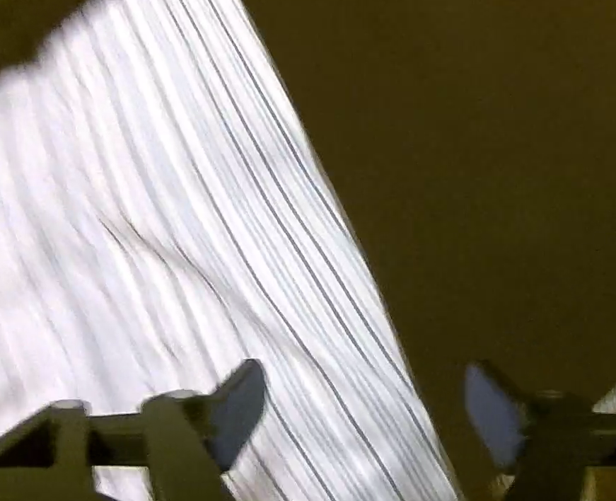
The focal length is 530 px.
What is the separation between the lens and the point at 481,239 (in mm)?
260

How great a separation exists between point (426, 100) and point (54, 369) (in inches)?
9.63

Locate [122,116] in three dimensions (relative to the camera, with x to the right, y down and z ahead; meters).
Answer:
(-0.106, -0.075, 0.280)

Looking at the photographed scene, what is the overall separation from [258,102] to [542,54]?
17.8cm

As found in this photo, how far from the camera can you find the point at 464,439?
0.24m

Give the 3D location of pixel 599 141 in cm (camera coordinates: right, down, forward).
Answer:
(17.2, -6.7, 27.6)

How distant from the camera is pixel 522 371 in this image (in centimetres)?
24.5

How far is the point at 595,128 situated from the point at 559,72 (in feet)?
0.14

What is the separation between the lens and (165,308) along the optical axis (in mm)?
250

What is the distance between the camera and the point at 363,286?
254mm

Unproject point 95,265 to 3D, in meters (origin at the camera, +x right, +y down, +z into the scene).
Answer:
(-0.109, 0.007, 0.255)

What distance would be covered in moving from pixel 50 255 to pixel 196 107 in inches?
4.38

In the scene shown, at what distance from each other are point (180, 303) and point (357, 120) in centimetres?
13.2

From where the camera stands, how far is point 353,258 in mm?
256

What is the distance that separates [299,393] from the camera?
0.24 m

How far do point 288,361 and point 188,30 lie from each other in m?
0.20

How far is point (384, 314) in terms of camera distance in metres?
0.25

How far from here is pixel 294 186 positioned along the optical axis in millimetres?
265
